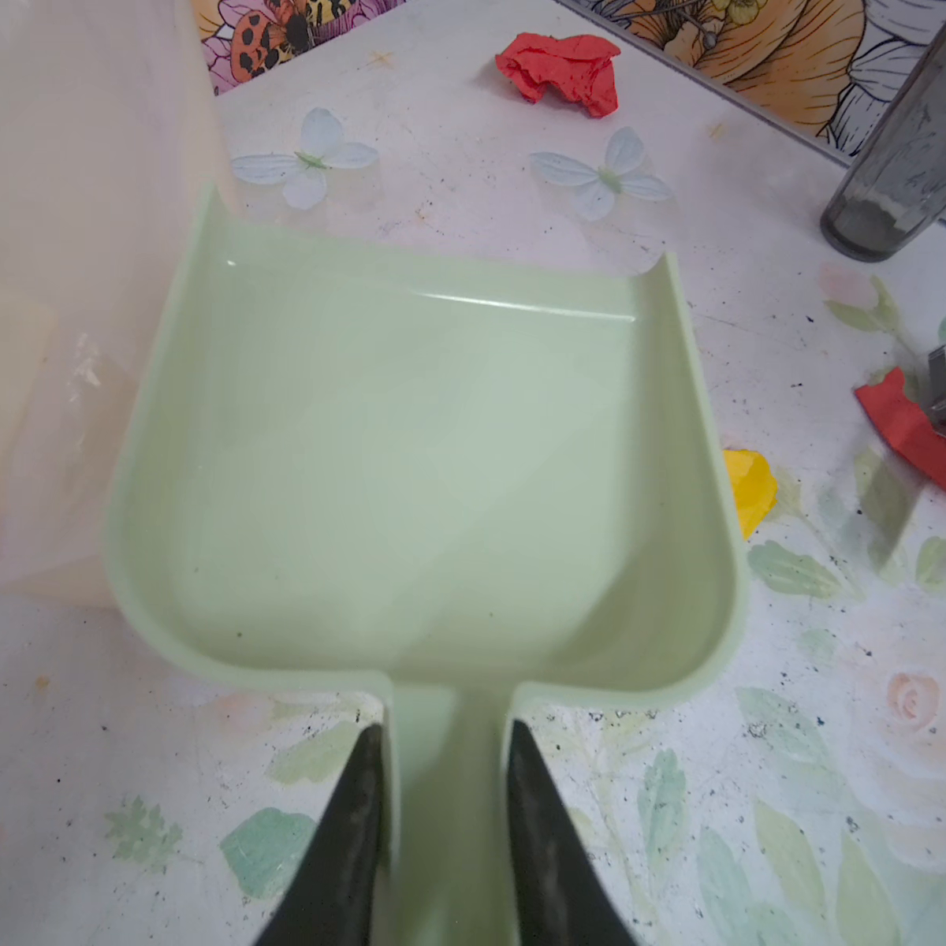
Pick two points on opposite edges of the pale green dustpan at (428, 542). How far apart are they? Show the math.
Physical size ~ 13.5 cm
Edge pixels: (390, 831), (466, 260)
Size in pixels = sqrt((466 - 390)**2 + (831 - 260)**2) = 576 px
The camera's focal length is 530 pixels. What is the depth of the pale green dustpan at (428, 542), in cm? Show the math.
Depth = focal length * physical size / size in pixels = 530 * 13.5 / 576 = 12.4 cm
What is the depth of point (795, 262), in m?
0.402
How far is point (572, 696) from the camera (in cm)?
9.0
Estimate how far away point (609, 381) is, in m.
0.152
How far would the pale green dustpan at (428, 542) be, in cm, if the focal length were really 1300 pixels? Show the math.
Depth = focal length * physical size / size in pixels = 1300 * 13.5 / 576 = 30.5 cm
